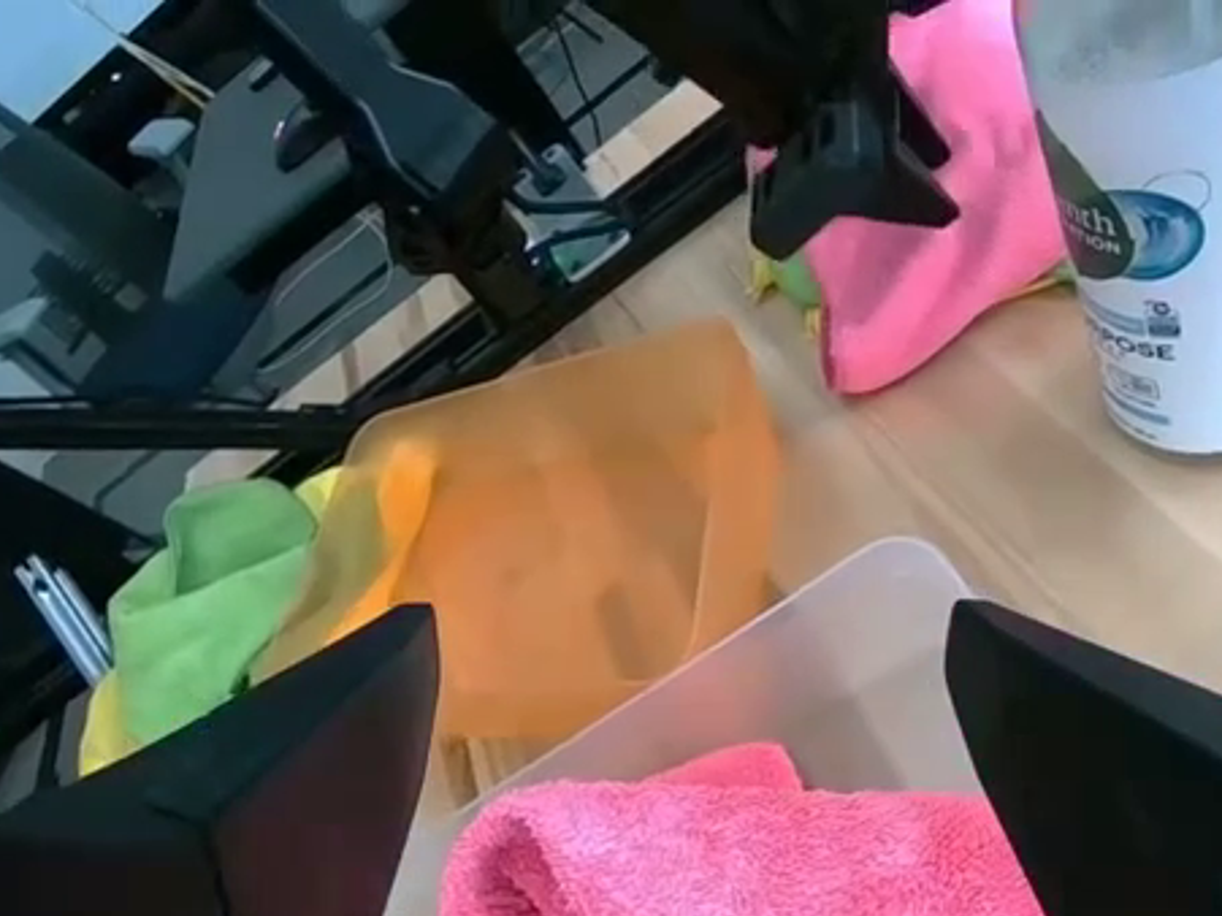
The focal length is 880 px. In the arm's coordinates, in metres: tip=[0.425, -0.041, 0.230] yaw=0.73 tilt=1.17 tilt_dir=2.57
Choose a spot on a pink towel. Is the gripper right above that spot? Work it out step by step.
Pink towel: pixel (692, 871)
Going straight down, the gripper lands: below the image
Error right in the image ≈ -0.085 m
Error up in the image ≈ 0.033 m
Image right, in the arm's axes = (cos(yaw), sin(yaw)) = (cos(0.73), sin(0.73)) = (0.745, 0.667)
Image up, in the arm's axes = (-sin(yaw), cos(yaw)) = (-0.667, 0.745)
Move = error right × image right + error up × image up = -0.085 × (0.745, 0.667) + 0.033 × (-0.667, 0.745) = (-0.085, -0.032) m
New position = tip + move = (0.425, -0.041) + (-0.085, -0.032) = (0.340, -0.073) m
Distance to move = √((-0.085)² + (-0.032)²) = 0.091 m
Lined up (within 0.02 m)? 0.091 ≥ 0.02, so no
